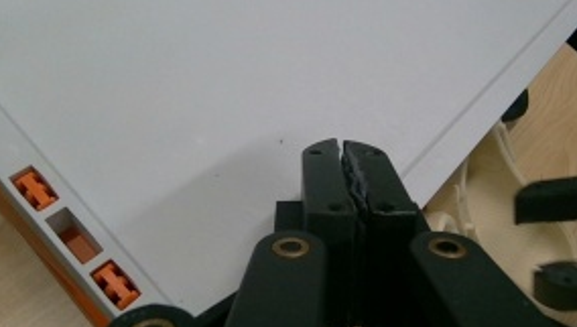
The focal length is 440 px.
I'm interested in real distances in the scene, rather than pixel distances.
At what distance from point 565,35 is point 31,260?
0.282 metres

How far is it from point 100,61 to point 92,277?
0.056m

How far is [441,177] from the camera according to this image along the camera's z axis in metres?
0.125

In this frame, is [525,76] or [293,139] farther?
[525,76]

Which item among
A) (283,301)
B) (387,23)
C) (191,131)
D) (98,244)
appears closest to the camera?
(283,301)

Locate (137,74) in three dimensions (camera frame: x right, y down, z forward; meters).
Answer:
(-0.039, -0.023, 0.116)

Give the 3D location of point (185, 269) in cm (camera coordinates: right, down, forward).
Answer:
(-2.2, 2.3, 9.6)

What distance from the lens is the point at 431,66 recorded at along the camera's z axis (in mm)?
147

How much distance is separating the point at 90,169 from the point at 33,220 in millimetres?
16

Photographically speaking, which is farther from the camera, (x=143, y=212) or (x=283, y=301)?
(x=143, y=212)

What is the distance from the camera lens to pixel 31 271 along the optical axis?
23.9 cm

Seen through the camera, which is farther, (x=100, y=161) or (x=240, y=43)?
(x=240, y=43)

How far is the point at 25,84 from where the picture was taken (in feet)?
0.344

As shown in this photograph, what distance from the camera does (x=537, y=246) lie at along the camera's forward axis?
0.324 m

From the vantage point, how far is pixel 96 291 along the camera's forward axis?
0.086 m

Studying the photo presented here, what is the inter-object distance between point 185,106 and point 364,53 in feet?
0.201

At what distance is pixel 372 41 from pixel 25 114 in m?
0.103

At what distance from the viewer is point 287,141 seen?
119mm

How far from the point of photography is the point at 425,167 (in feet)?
0.411

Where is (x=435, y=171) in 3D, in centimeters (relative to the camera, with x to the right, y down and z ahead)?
(4.2, 0.2, 12.5)

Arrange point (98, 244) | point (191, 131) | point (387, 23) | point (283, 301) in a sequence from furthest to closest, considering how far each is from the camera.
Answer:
1. point (387, 23)
2. point (191, 131)
3. point (98, 244)
4. point (283, 301)

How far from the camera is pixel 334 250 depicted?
0.077 meters

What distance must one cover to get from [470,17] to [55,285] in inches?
9.48
